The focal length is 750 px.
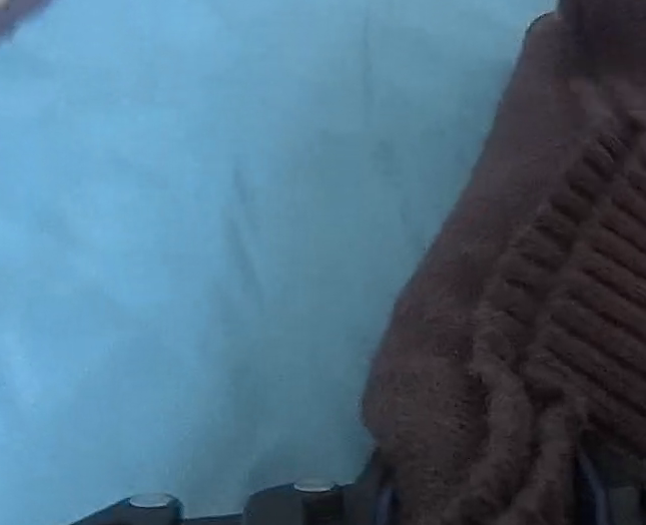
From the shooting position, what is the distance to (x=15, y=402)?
19.7cm

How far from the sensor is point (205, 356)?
0.217m

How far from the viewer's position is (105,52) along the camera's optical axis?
0.309 metres

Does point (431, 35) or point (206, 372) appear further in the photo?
point (431, 35)

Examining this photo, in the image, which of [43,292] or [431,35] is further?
[431,35]

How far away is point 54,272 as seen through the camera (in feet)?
0.751

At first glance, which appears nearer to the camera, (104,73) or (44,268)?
(44,268)

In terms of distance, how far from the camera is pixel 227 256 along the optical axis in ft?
0.803

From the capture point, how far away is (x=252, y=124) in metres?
0.292

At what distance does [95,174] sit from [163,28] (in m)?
0.099

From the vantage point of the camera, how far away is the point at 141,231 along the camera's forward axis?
0.246 metres

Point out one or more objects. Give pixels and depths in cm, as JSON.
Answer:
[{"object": "light blue sheet", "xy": [72, 217], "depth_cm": 24.5}]

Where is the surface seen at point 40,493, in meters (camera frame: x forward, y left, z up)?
(0.181, 0.076, -0.058)

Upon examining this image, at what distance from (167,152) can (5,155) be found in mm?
62

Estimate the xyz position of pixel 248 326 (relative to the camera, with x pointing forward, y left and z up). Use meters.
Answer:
(0.227, 0.023, -0.019)

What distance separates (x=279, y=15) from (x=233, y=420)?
0.713 ft

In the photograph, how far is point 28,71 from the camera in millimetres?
291

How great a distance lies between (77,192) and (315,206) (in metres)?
0.085
